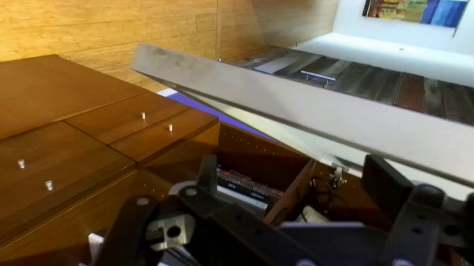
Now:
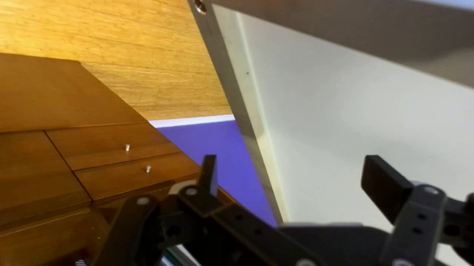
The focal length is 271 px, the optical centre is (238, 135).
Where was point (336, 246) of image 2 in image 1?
on the gripper
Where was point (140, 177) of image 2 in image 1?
[167, 135]
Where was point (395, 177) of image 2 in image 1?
on the gripper
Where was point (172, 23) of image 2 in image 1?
out of view
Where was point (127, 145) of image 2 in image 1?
[142, 113]
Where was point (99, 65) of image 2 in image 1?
[76, 54]
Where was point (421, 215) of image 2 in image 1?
on the gripper
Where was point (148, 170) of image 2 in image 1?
[171, 129]
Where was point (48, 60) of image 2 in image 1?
[27, 60]
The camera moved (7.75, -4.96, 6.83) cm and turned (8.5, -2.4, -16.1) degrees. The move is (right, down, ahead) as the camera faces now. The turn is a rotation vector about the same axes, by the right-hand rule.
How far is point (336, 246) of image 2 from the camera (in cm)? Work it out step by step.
Match in image 1: it moves with the camera, so can't triangulate
Estimated depth ≈ 8.7 cm
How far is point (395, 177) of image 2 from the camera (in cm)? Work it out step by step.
Match in image 1: it moves with the camera, so can't triangulate
Estimated depth ≈ 12.9 cm
